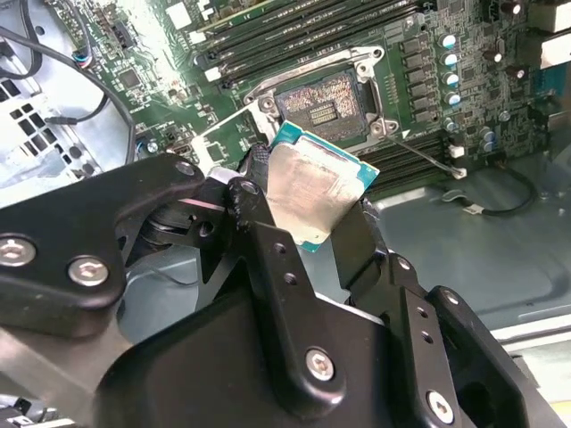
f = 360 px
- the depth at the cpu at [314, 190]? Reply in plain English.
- It's about 145 mm away.
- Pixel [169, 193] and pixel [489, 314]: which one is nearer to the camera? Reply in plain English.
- Pretty sure it's pixel [169, 193].
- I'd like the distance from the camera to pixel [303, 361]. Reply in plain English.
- It's about 61 mm away.
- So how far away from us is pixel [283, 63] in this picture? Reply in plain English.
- 243 mm.
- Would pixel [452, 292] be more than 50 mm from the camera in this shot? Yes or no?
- Yes
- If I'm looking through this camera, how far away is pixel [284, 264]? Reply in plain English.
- Roughly 83 mm.
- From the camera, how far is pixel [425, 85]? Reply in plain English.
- Roughly 250 mm.
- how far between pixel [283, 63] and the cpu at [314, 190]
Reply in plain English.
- That's roughly 135 mm.
